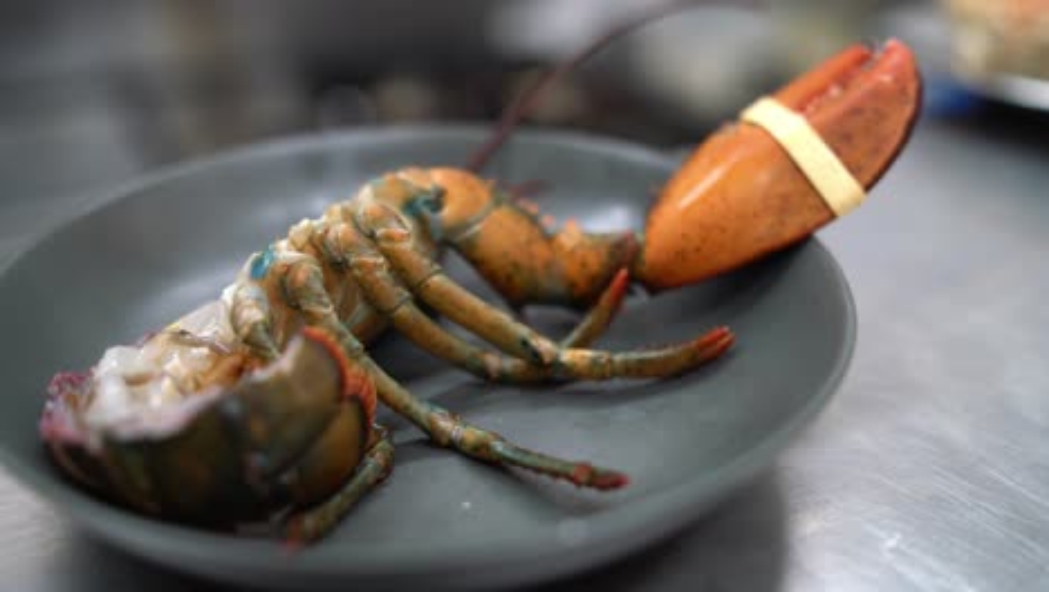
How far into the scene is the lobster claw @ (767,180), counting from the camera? That's 43.1 cm.
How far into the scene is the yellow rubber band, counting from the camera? That's 42.9 cm.
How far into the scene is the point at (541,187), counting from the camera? That's 51.7 cm.
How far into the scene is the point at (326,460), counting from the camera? That's 34.3 cm.
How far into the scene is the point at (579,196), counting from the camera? That's 51.2 cm.
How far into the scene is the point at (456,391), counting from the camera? That's 42.1 cm.
